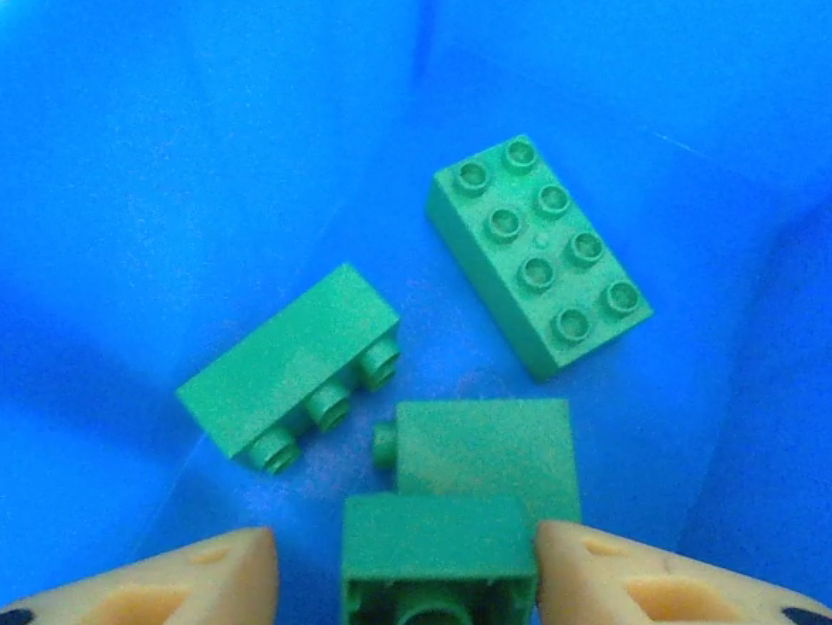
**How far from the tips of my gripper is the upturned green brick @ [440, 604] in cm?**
1.1

